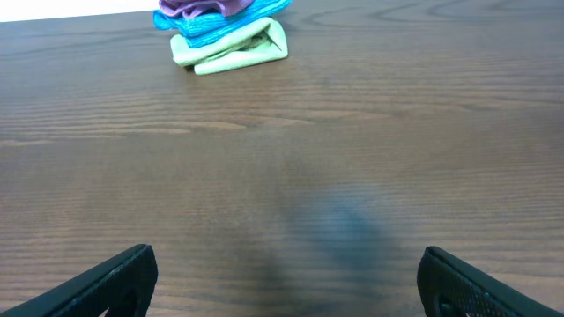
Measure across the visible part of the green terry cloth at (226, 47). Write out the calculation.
Actual size ≈ 15.0 cm
Edge pixels: (173, 58), (284, 36)
Size in pixels = √((284 - 173)² + (58 - 36)²) = 113 px
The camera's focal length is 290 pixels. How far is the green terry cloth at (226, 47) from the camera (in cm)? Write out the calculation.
Distance = focal length · actual size / size in pixels = 290 · 15.0 / 113 = 38.5 cm
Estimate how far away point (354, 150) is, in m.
0.285
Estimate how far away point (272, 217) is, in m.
0.243
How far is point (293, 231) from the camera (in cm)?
23.3
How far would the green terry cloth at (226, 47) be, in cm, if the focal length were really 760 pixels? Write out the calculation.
Distance = focal length · actual size / size in pixels = 760 · 15.0 / 113 = 100.9 cm
